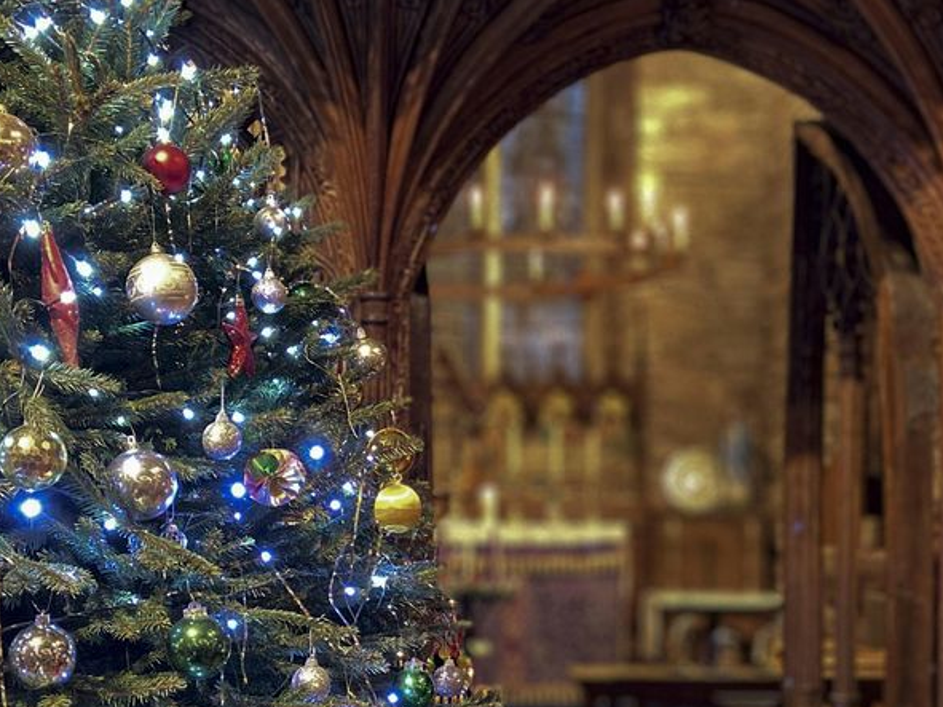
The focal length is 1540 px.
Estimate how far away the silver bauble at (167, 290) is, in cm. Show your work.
Opposite edges: (157, 247), (157, 324)
Actual size: about 8.5 cm
Size in the image = 324 - 247 = 77 px
Distance from the camera = focal length * actual size / size in the image = 1540 * 8.5 / 77 = 170.0 cm
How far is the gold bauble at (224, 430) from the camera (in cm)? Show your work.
Opposite edges: (238, 421), (206, 455)
Actual size: about 5.3 cm
Size in the image = sqrt((238 - 206)^2 + (455 - 421)^2) = 47 px
Distance from the camera = focal length * actual size / size in the image = 1540 * 5.3 / 47 = 173.7 cm
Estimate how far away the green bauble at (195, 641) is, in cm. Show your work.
Opposite edges: (200, 604), (200, 680)
Actual size: about 8.2 cm
Size in the image = 680 - 604 = 76 px
Distance from the camera = focal length * actual size / size in the image = 1540 * 8.2 / 76 = 166.2 cm
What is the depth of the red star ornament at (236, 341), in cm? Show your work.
Opposite edges: (235, 297), (243, 376)
Actual size: about 9.7 cm
Size in the image = sqrt((243 - 235)^2 + (376 - 297)^2) = 79 px
Distance from the camera = focal length * actual size / size in the image = 1540 * 9.7 / 79 = 189.1 cm
